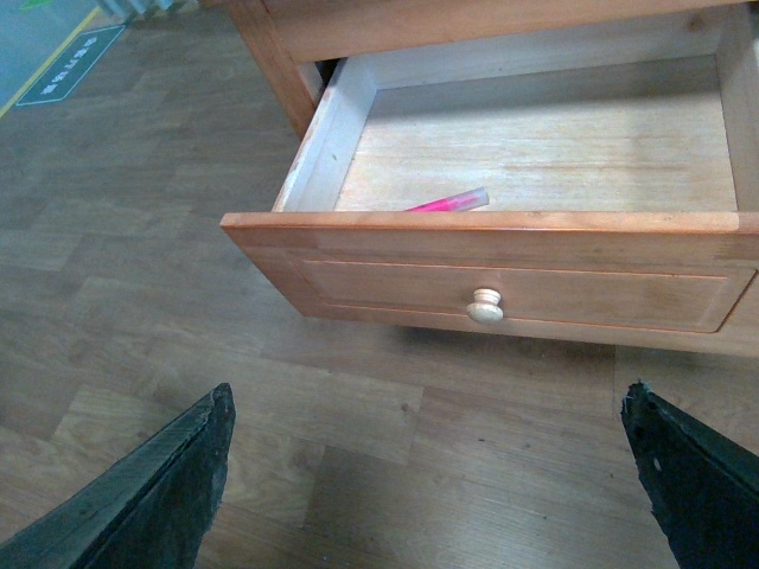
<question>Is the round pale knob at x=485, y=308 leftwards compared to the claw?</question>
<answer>No.</answer>
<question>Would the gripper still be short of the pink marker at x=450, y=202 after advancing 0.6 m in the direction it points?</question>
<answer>No.</answer>
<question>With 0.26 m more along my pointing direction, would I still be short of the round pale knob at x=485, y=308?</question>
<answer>No.</answer>
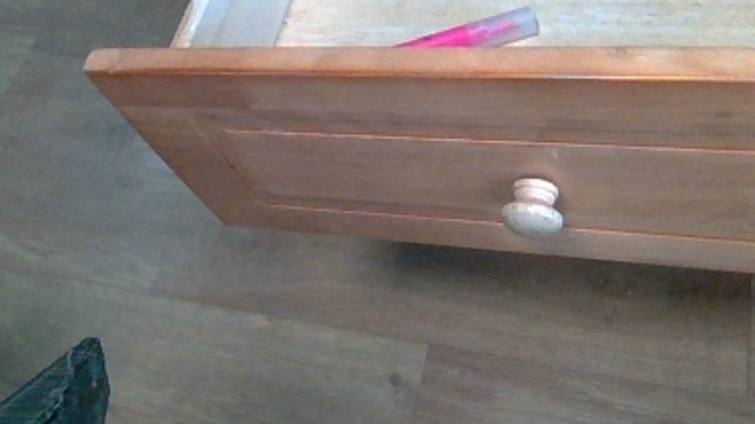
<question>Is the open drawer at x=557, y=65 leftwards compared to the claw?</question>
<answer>No.</answer>
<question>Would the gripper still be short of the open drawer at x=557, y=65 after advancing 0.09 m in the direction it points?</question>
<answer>Yes.</answer>
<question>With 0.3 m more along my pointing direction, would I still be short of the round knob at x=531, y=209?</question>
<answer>No.</answer>
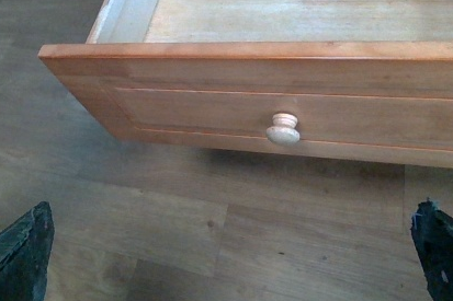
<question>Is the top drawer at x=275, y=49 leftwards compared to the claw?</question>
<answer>No.</answer>
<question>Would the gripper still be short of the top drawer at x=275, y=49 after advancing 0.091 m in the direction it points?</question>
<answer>Yes.</answer>
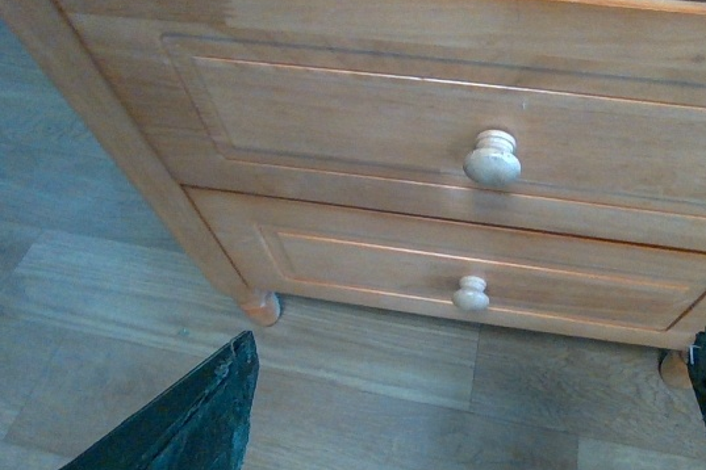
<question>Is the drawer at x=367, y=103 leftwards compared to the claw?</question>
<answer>Yes.</answer>
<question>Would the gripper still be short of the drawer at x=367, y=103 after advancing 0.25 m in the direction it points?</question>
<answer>No.</answer>
